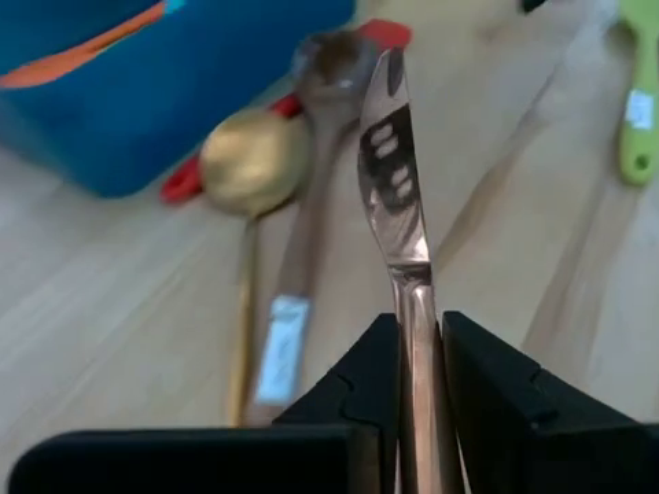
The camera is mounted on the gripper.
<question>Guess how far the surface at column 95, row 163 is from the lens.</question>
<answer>21.3 cm.</answer>
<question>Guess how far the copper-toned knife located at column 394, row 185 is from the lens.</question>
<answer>12.6 cm.</answer>
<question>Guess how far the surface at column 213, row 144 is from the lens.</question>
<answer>21.6 cm.</answer>
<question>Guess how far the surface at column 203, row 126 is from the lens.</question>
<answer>25.3 cm.</answer>
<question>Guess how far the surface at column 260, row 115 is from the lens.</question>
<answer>21.9 cm.</answer>
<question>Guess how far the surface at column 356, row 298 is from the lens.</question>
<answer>18.0 cm.</answer>
